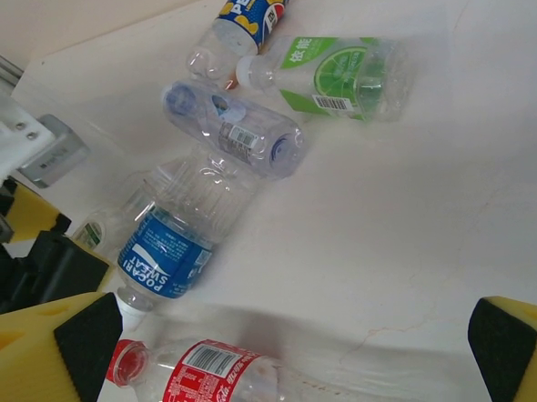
Question: To crop away whatever lies beyond the red-label bottle at (205, 371), on the side opposite the bottles at (344, 79), which edge of the image would you trim, left or right? Answer in JSON.
Answer: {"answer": "left"}

Question: If the items were numbered upward starting from the bottom of the picture, which of the red-label bottle at (205, 371) or the bottles at (344, 79) gets the smaller number? Answer in JSON.
Answer: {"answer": "the red-label bottle"}

Question: If the bottles at (344, 79) and the red-label bottle at (205, 371) swapped places, which way would the red-label bottle at (205, 371) have to move across the image, right or left? Answer in JSON.
Answer: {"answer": "right"}

